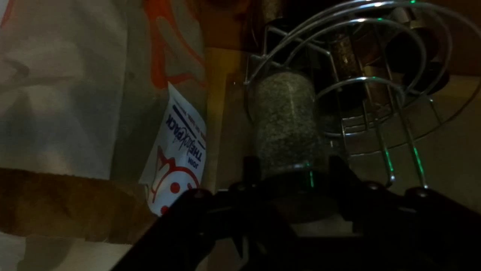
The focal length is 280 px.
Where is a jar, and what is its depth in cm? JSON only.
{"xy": [287, 117], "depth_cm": 16.2}
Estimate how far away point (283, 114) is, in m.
0.16
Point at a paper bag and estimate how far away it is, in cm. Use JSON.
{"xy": [67, 82], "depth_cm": 13.1}
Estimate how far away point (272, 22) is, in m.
0.24
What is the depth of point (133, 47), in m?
0.17
